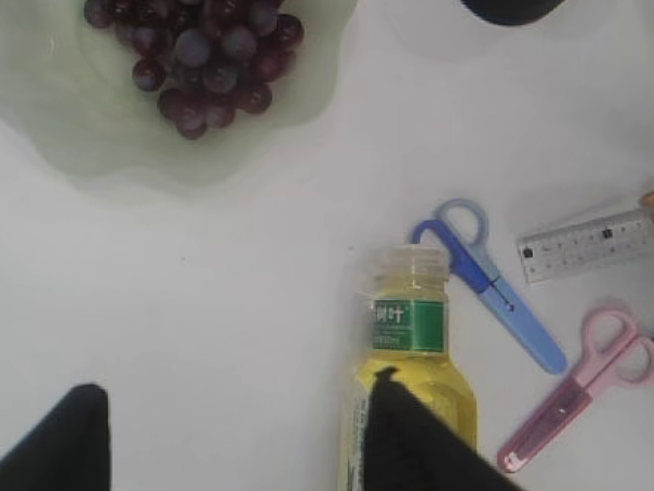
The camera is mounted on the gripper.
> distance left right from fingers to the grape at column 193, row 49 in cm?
2.1 centimetres to the left
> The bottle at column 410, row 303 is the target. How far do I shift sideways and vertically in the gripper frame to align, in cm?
9.6 centimetres to the right, 9.9 centimetres down
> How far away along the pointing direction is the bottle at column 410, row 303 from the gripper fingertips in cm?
25.6 centimetres
